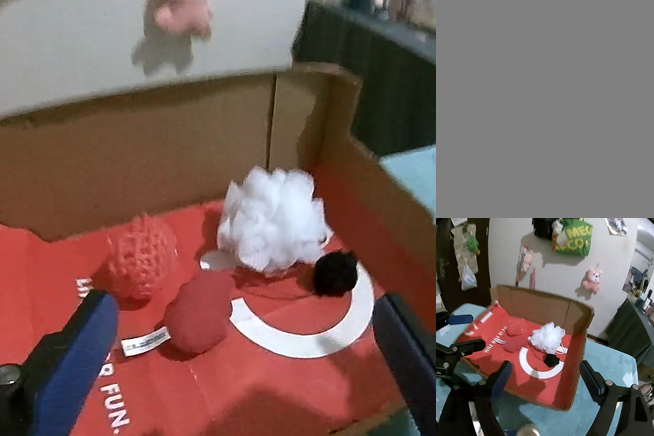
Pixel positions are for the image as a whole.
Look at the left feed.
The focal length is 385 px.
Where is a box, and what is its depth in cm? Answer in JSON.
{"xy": [407, 226], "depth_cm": 31.6}
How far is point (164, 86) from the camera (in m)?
0.297
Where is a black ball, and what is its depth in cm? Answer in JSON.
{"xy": [334, 273], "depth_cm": 30.3}
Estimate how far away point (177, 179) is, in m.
0.360
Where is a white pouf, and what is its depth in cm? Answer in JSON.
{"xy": [273, 226], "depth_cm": 30.4}
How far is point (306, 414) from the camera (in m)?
0.231
